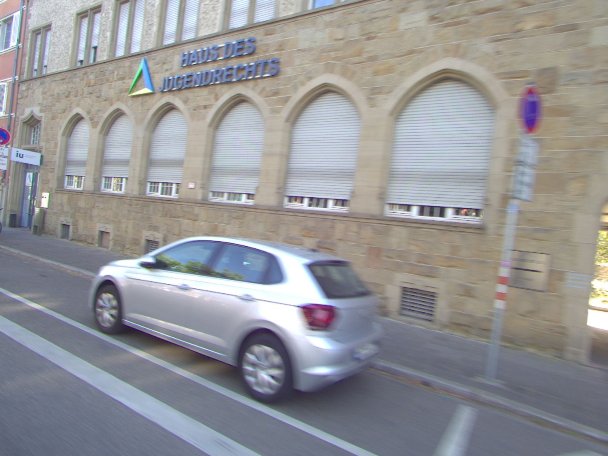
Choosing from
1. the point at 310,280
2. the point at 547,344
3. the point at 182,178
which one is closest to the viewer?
the point at 310,280

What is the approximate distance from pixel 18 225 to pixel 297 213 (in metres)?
15.5

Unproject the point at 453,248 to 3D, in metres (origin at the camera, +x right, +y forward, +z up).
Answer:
(2.78, 6.95, -0.36)

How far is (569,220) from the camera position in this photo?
6.07 meters

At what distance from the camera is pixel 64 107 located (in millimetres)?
15033

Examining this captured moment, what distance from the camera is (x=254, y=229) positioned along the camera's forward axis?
31.1 feet

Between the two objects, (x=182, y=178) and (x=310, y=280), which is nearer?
(x=310, y=280)

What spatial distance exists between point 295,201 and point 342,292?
570cm

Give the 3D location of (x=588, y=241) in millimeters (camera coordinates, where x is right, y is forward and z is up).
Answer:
(4501, 5933, -213)

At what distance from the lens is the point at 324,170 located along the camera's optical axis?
28.9 ft

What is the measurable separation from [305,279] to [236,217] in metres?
6.52

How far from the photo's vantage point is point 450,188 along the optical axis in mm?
7363

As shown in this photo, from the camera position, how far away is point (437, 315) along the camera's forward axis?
277 inches

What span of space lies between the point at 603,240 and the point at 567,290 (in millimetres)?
933

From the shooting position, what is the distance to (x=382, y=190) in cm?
784

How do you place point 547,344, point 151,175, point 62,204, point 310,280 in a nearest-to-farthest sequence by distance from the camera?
point 310,280
point 547,344
point 151,175
point 62,204

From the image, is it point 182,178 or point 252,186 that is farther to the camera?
point 182,178

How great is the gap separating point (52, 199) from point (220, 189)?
8891mm

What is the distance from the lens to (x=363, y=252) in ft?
25.9

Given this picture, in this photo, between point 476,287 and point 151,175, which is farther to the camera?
point 151,175

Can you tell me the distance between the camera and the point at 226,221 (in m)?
9.95

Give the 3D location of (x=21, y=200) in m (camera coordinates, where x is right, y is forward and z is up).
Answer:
(-12.98, 17.27, 1.20)

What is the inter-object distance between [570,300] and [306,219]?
5.17m
